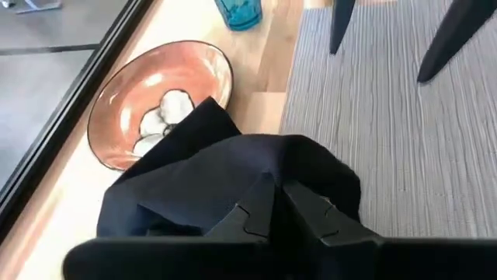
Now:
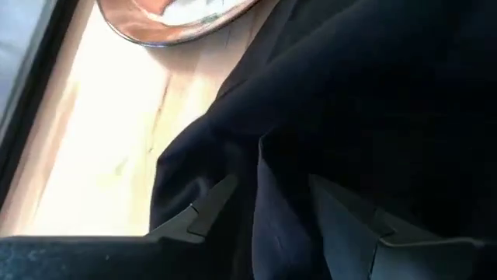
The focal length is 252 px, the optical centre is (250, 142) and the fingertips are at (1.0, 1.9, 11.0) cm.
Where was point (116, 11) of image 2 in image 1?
[102, 147]
